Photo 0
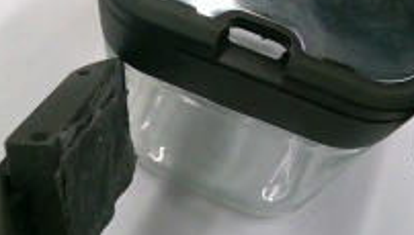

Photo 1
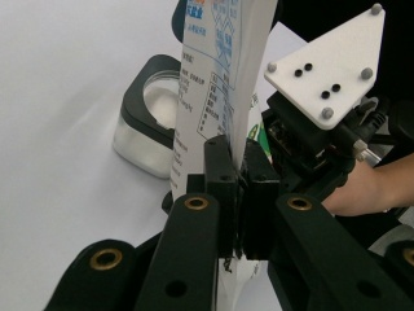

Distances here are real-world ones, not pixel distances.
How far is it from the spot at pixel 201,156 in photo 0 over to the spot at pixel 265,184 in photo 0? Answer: 0.9 in.
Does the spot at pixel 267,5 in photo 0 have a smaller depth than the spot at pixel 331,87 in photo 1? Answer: Yes.
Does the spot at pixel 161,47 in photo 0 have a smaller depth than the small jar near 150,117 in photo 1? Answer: Yes.
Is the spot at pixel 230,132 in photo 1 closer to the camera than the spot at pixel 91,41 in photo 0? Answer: Yes.
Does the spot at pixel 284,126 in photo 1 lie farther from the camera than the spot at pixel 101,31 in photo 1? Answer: No.
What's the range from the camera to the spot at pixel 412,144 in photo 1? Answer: 16.5 in.
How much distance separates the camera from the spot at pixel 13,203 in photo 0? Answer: 2.7 in.
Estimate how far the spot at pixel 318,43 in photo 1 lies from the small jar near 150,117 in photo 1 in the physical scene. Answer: 4.8 in.
